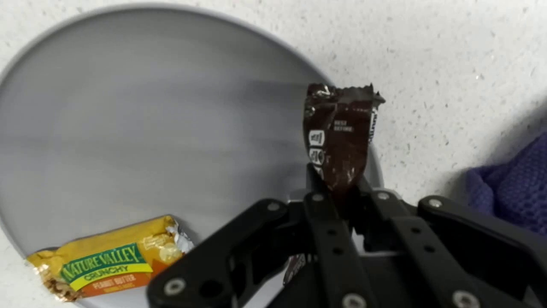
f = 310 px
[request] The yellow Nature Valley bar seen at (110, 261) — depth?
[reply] 21 cm
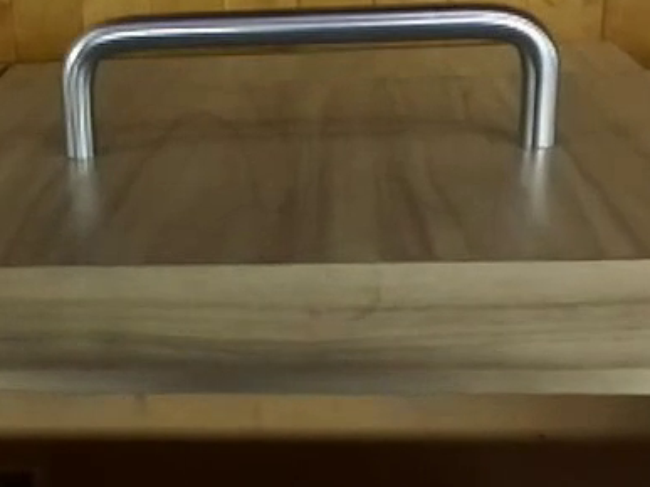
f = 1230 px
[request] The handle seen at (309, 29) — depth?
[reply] 27 cm
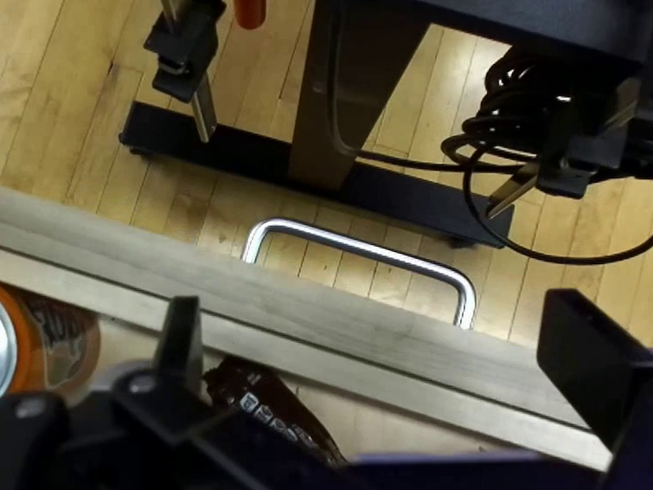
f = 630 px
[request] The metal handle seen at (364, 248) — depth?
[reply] 30 cm
